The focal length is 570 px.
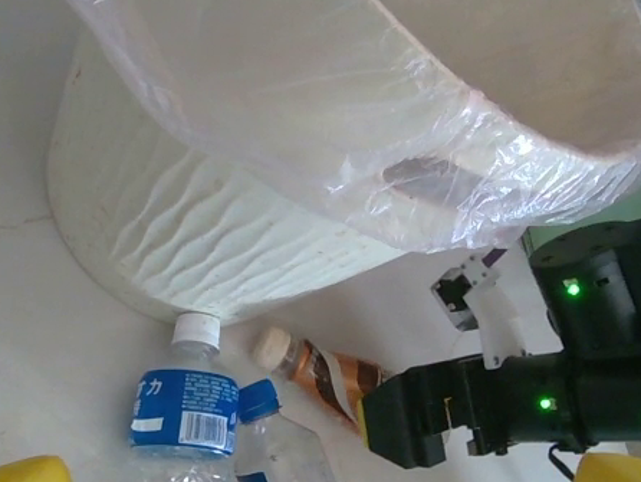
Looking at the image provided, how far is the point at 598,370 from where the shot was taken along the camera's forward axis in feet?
0.99

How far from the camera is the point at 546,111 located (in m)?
0.34

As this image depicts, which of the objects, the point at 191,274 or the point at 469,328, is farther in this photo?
the point at 469,328

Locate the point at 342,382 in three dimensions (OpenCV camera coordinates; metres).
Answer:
(0.017, 0.110, 0.434)

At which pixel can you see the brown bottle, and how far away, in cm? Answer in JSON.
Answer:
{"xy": [319, 369], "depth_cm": 43.6}

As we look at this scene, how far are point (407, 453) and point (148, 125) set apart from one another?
24.8 cm

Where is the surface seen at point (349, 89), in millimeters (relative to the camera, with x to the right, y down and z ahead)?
(9, -47, 178)

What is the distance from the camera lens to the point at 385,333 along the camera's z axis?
0.53 meters

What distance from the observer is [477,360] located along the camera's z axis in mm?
363

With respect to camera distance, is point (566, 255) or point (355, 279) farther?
point (355, 279)

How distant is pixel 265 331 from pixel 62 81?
245mm

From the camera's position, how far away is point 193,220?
277 mm

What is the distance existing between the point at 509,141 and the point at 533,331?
1.768 feet

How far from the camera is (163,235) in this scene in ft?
0.98

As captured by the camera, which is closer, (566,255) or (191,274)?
(566,255)

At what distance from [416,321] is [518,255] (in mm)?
225

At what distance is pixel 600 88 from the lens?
1.007 feet

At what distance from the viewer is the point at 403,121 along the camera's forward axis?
0.590 ft
